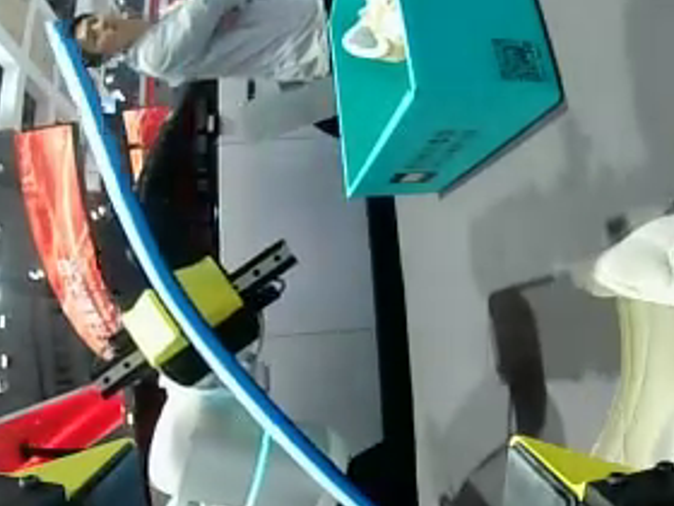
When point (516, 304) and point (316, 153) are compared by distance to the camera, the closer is point (516, 304).
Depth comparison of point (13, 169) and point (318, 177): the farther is point (13, 169).
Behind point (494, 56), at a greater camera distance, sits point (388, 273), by 2.39m.
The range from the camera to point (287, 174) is 2.76m.
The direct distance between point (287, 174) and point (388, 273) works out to 0.77m.
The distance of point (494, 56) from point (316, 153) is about 2.45m.
